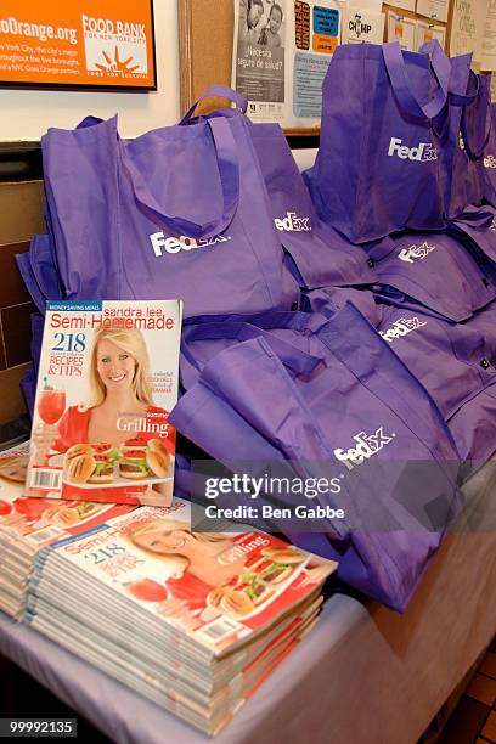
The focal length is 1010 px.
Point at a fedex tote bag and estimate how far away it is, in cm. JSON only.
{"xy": [379, 142], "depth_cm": 178.5}
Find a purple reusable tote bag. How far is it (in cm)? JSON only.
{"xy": [164, 217], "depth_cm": 141.5}
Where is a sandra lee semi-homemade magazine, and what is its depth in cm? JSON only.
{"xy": [190, 576], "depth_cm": 118.9}
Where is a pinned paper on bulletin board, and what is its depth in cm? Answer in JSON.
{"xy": [362, 24], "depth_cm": 232.0}
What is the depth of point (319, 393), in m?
1.36
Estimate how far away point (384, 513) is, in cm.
126.9
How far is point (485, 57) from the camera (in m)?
3.11
